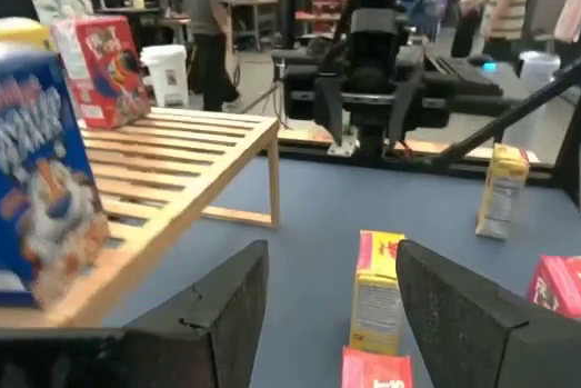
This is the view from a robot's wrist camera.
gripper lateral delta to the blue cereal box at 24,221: Left 14.4 cm
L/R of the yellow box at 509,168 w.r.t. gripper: Right
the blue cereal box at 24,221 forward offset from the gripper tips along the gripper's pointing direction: 6.0 cm
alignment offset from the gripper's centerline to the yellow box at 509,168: Right 26.3 cm, down 7.5 cm
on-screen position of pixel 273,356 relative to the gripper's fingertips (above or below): Below
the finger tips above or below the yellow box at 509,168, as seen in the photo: Below
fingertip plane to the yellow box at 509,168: 35.7 cm
